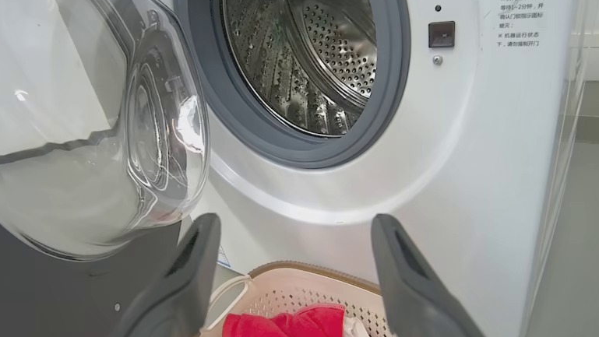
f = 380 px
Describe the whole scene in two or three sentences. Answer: A white front-loading washing machine stands with its round, transparent door swung open, showing a perforated metal drum. Below it is a pale basket with small holes, holding red and whitish fabric. Two dark gripper fingers reach in from the bottom of the view.
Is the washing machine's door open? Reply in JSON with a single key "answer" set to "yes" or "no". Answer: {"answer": "yes"}
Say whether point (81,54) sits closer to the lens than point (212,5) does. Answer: Yes
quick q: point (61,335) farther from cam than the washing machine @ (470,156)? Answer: No
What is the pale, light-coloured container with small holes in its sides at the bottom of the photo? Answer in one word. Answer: Basket
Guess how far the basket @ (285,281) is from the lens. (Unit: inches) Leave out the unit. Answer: 23
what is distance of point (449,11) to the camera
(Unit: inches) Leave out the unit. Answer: 13
